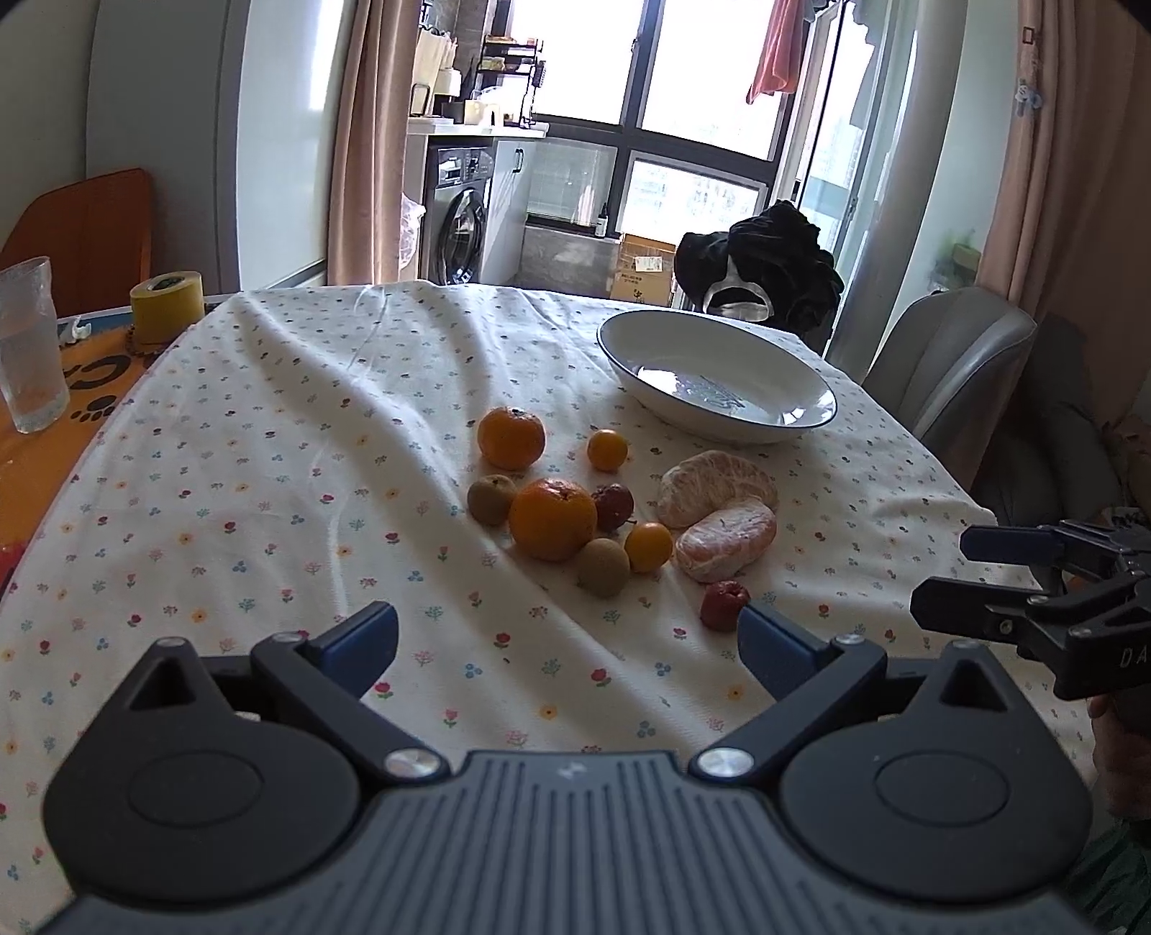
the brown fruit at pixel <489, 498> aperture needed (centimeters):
2
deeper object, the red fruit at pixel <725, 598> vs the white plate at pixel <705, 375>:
white plate
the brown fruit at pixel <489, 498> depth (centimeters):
26
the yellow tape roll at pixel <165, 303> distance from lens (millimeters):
374
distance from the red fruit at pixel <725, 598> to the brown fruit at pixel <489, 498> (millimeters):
125
